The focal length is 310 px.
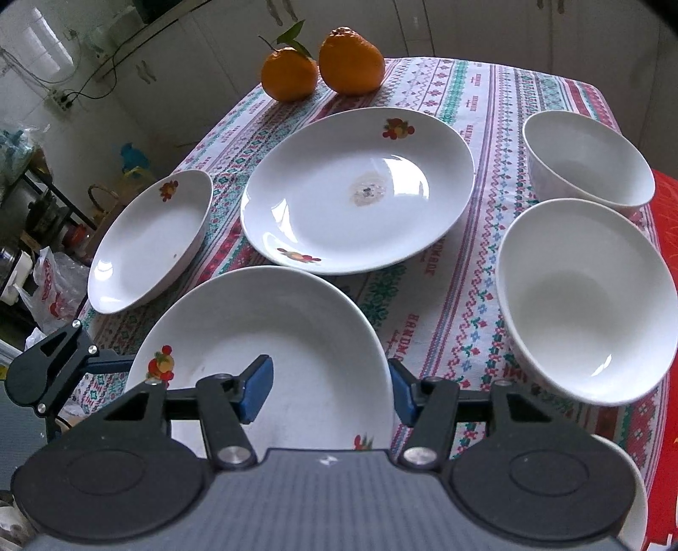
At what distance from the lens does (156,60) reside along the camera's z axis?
100.2 cm

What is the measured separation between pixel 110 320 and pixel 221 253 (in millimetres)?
153

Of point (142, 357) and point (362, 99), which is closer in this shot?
point (142, 357)

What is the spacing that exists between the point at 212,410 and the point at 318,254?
16.3 cm

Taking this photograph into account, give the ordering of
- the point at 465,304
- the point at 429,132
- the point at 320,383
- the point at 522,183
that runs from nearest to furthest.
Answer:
the point at 320,383 → the point at 465,304 → the point at 522,183 → the point at 429,132

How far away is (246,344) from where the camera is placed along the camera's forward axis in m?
0.183

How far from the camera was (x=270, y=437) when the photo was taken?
156 millimetres

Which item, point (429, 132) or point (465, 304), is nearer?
point (465, 304)

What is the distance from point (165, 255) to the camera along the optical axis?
287 millimetres

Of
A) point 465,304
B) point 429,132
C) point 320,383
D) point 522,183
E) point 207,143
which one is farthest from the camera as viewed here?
point 207,143

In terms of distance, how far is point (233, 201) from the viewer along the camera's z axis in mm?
300

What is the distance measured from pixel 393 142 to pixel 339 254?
4.84 inches

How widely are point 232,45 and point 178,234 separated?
42.65 inches

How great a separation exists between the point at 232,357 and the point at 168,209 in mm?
236

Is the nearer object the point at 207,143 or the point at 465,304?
the point at 465,304

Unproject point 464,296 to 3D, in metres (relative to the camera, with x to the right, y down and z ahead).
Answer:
(0.084, 0.004, 0.181)

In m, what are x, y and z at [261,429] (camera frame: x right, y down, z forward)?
(-0.037, 0.077, 0.160)

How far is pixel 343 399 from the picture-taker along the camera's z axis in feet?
0.477

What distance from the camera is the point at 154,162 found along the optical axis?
1.483 meters

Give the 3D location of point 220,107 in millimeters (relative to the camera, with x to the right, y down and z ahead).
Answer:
(-494, -842, 1217)

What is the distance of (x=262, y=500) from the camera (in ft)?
0.146

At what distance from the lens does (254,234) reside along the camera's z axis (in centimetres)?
22.1

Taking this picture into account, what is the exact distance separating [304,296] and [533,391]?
0.135 meters
